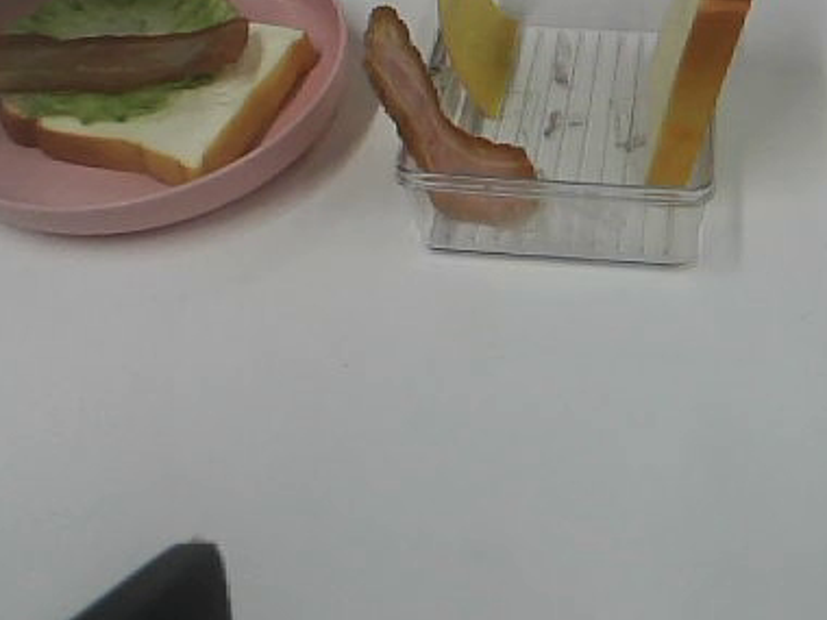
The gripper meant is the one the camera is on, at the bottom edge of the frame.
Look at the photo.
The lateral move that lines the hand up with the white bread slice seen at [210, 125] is 160 mm left.
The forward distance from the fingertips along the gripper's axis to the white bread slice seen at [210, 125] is 407 mm.
